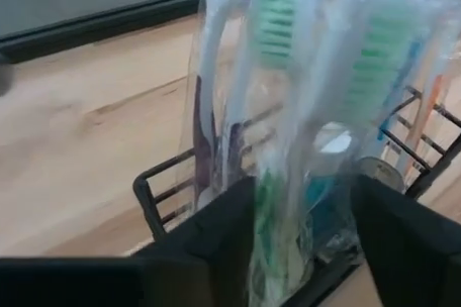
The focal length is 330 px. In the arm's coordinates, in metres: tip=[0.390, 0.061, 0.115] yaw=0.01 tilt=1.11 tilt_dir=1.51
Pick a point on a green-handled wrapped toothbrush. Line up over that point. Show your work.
Green-handled wrapped toothbrush: pixel (278, 197)
Where the gripper would land: (308, 185)
Error right in the image: about -0.011 m
Error up in the image: about -0.010 m
Image right, in the arm's axes = (cos(yaw), sin(yaw)) = (cos(0.01), sin(0.01)) = (1.000, 0.010)
Image up, in the arm's axes = (-sin(yaw), cos(yaw)) = (-0.010, 1.000)
Move = error right * image right + error up * image up = -0.011 * (1.000, 0.010) + (-0.010) * (-0.010, 1.000) = (-0.011, -0.010) m
New position = tip + move = (0.390, 0.061) + (-0.011, -0.010) = (0.379, 0.051) m
Length of the move = sqrt((-0.011)^2 + (-0.010)^2) = 0.015 m
Lined up before moving (within 0.02 m)? 0.015 < 0.02, so yes
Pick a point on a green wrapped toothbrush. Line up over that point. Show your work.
Green wrapped toothbrush: pixel (274, 216)
Where the gripper would land: (308, 185)
Error right in the image: about -0.011 m
Error up in the image: about -0.013 m
Image right, in the arm's axes = (cos(yaw), sin(yaw)) = (cos(0.01), sin(0.01)) = (1.000, 0.010)
Image up, in the arm's axes = (-sin(yaw), cos(yaw)) = (-0.010, 1.000)
Move = error right * image right + error up * image up = -0.011 * (1.000, 0.010) + (-0.013) * (-0.010, 1.000) = (-0.011, -0.013) m
New position = tip + move = (0.390, 0.061) + (-0.011, -0.013) = (0.379, 0.048) m
Length of the move = sqrt((-0.011)^2 + (-0.013)^2) = 0.017 m
Lined up before moving (within 0.02 m)? 0.017 < 0.02, so yes
